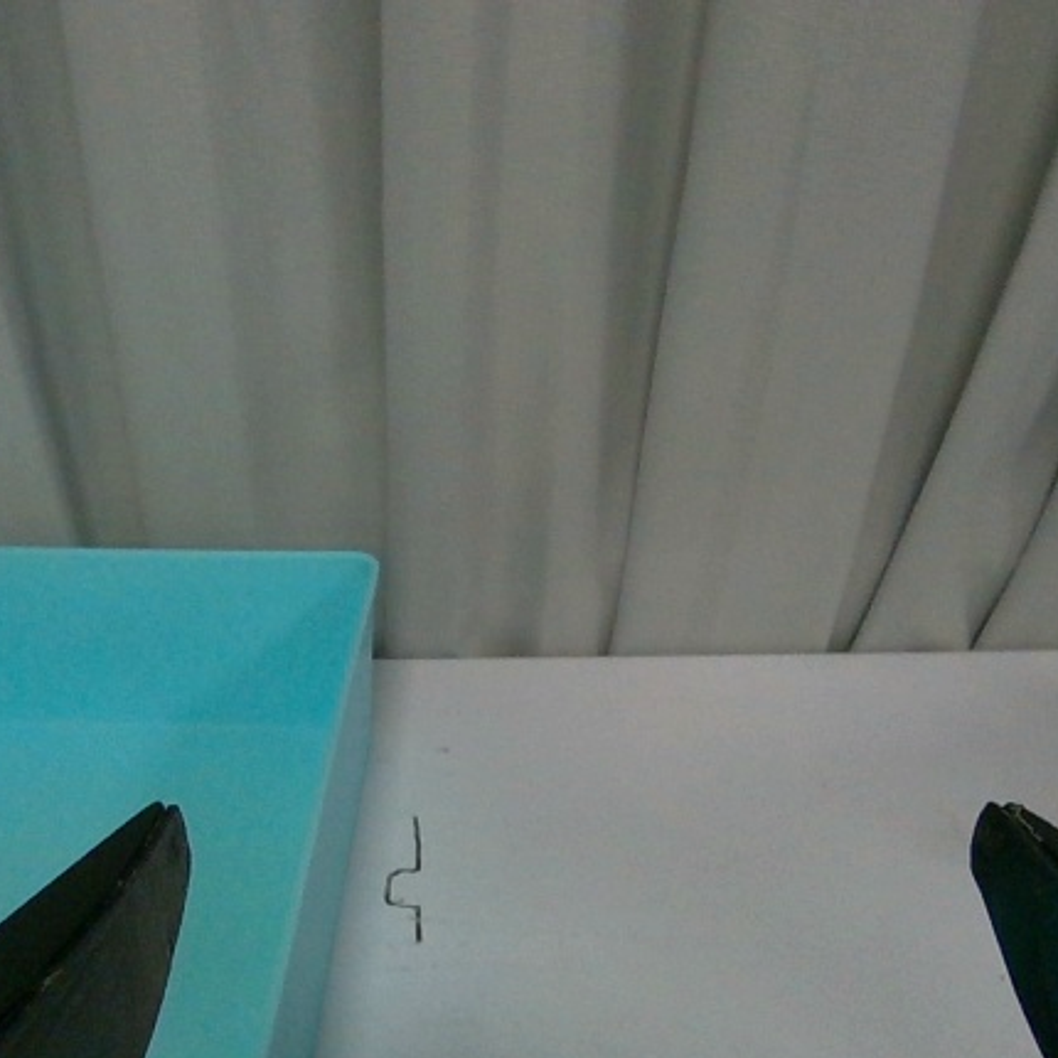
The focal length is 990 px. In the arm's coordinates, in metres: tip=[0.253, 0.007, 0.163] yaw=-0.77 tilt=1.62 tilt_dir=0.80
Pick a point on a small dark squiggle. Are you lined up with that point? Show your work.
Small dark squiggle: at (419, 923)
Going straight down, the gripper lands: below the image
Error right in the image: about -0.028 m
Error up in the image: about 0.218 m
Image right, in the arm's axes = (cos(yaw), sin(yaw)) = (cos(-0.77), sin(-0.77)) = (0.718, -0.696)
Image up, in the arm's axes = (-sin(yaw), cos(yaw)) = (0.696, 0.718)
Move = error right * image right + error up * image up = -0.028 * (0.718, -0.696) + 0.218 * (0.696, 0.718) = (0.132, 0.176) m
New position = tip + move = (0.253, 0.007) + (0.132, 0.176) = (0.385, 0.183) m
Length of the move = sqrt(0.132^2 + 0.176^2) = 0.220 m
Lined up (within 0.02 m)? 0.220 >= 0.02, so no
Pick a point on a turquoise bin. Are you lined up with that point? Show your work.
Turquoise bin: at (139, 562)
Going straight down, the gripper lands: below the image
Error right in the image: about -0.161 m
Error up in the image: about 0.328 m
Image right, in the arm's axes = (cos(yaw), sin(yaw)) = (cos(-0.77), sin(-0.77)) = (0.718, -0.696)
Image up, in the arm's axes = (-sin(yaw), cos(yaw)) = (0.696, 0.718)
Move = error right * image right + error up * image up = -0.161 * (0.718, -0.696) + 0.328 * (0.696, 0.718) = (0.113, 0.348) m
New position = tip + move = (0.253, 0.007) + (0.113, 0.348) = (0.366, 0.355) m
Length of the move = sqrt(0.113^2 + 0.348^2) = 0.366 m
Lined up (within 0.02 m)? 0.366 >= 0.02, so no
